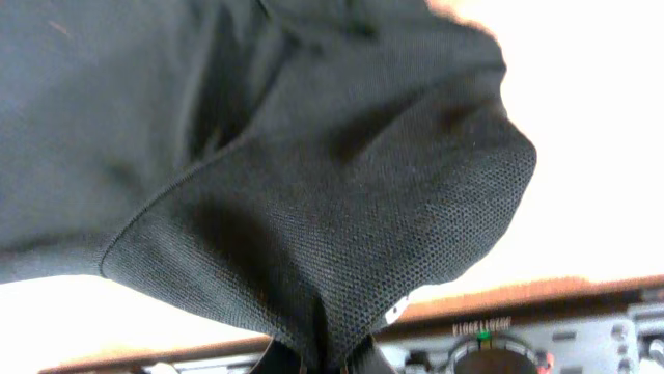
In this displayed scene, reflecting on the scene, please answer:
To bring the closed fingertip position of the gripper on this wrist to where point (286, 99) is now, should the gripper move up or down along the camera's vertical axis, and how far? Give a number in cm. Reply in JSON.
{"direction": "up", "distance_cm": 9.5}

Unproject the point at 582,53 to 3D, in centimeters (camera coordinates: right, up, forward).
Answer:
(14.7, 7.7, 19.3)

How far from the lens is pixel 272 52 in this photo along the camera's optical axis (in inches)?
9.22

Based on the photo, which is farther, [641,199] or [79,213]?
[79,213]

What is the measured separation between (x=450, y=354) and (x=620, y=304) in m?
0.128

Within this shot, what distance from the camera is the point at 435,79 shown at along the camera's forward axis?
20.6cm

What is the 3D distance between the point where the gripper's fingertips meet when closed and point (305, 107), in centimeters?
16.1

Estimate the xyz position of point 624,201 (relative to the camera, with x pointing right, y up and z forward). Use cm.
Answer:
(19.8, -1.0, 22.3)

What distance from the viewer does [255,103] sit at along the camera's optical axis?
0.799 feet

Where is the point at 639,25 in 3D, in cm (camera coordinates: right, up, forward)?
(17.0, 8.8, 18.3)

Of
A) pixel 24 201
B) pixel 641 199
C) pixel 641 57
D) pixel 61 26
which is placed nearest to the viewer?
pixel 641 57

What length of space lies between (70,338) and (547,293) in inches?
22.34

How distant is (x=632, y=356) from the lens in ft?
0.810

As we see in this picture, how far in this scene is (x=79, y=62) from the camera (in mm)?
265

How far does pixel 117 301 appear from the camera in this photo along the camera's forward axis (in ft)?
1.284

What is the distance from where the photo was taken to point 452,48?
202 mm

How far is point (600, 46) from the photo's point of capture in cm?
19.0

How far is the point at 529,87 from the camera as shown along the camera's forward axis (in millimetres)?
207

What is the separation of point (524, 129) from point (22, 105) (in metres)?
0.390

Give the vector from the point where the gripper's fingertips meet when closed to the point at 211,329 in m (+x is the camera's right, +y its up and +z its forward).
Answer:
(-0.132, -0.127, 0.282)

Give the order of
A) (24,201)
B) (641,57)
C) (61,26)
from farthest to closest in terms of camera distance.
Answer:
(24,201), (61,26), (641,57)

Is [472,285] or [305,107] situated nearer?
[305,107]

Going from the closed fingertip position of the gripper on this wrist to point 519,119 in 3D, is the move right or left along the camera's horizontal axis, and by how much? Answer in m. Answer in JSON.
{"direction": "right", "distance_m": 0.123}

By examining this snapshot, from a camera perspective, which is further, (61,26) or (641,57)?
(61,26)

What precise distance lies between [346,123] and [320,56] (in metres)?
0.050

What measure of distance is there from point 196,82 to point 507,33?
21.0 cm

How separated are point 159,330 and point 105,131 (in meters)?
0.250
